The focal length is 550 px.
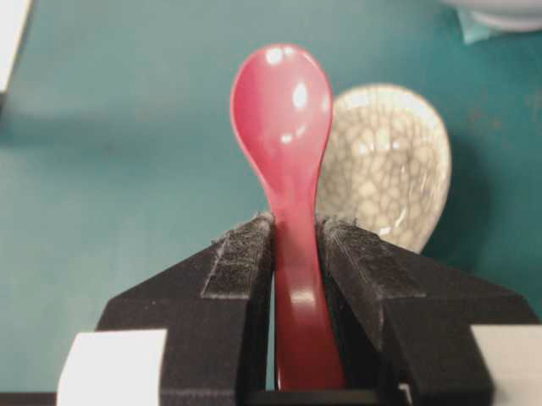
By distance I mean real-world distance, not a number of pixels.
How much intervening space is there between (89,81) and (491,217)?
0.26 meters

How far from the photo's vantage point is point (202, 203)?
0.921 ft

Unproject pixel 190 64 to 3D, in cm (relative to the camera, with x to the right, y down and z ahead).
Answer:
(-4.7, -8.9, 33.4)

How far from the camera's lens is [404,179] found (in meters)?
0.24

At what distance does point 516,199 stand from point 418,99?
59mm

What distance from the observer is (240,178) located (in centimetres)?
28.1

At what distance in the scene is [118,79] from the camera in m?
0.35

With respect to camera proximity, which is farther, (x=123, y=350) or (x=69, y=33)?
(x=69, y=33)

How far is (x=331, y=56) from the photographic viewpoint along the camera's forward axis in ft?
0.99

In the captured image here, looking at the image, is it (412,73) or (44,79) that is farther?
(44,79)

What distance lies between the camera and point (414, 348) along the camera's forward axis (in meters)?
0.08

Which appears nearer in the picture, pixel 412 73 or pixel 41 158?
pixel 412 73

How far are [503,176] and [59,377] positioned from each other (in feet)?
0.73

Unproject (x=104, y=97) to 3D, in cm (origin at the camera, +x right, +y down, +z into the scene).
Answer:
(-10.2, -7.1, 34.3)

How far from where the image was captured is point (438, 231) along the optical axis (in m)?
0.23

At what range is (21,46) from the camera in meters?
0.40

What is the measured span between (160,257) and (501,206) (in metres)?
0.16
